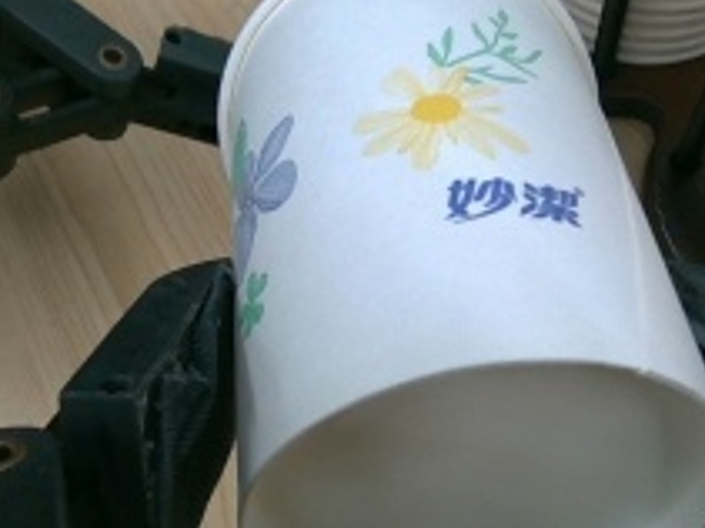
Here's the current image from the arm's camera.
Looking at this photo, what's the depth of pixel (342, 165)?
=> About 7.9 centimetres.
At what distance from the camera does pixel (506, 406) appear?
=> About 7.5 centimetres.
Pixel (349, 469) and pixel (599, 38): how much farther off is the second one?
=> About 11.6 centimetres.
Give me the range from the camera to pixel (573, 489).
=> About 8.0 centimetres.
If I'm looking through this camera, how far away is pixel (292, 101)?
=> About 8.9 centimetres.
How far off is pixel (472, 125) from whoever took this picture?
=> About 7.9 centimetres.
